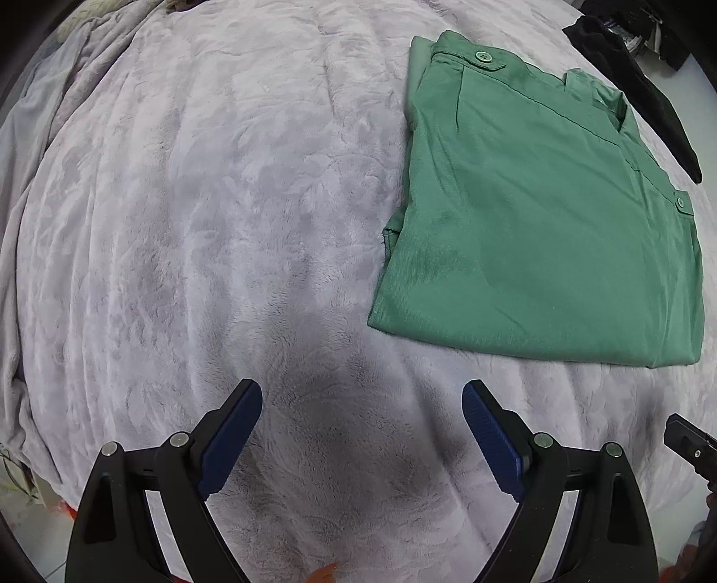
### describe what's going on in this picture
a folded green garment with buttons lies on a soft, pale grey blanket, towards the upper right. two black gripper jaws with dark blue pads reach in from the bottom, open and empty. there's a black item at the top right, and part of another black device at the right edge.

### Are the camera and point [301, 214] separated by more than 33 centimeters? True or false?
False.

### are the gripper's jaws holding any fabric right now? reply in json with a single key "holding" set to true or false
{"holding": false}

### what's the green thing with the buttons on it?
it's a folded piece of clothing.

